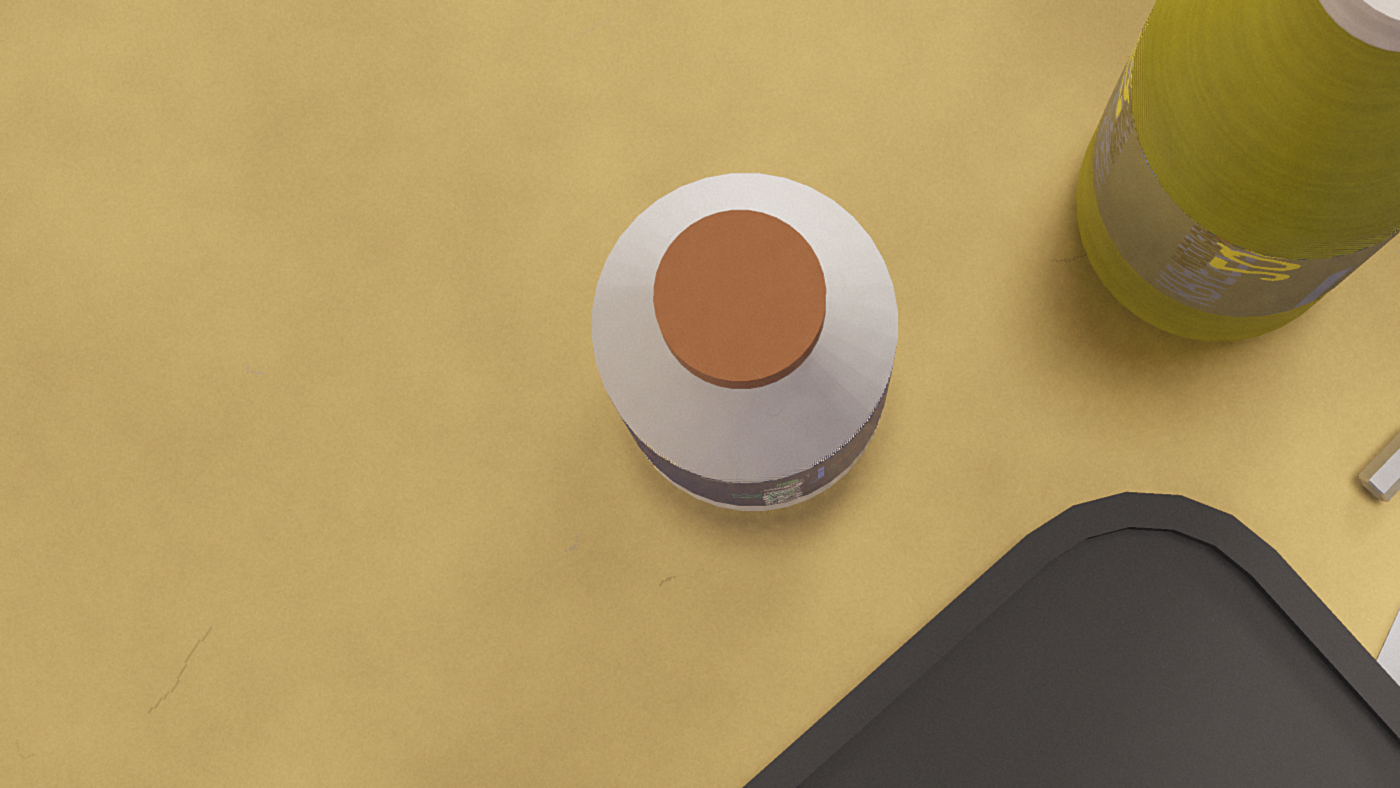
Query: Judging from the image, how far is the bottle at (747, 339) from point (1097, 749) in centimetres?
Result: 15.8 centimeters
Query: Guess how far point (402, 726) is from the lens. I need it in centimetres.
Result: 65.4 centimeters
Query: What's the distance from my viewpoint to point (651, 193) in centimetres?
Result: 66.5 centimeters
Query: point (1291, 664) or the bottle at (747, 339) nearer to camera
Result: the bottle at (747, 339)
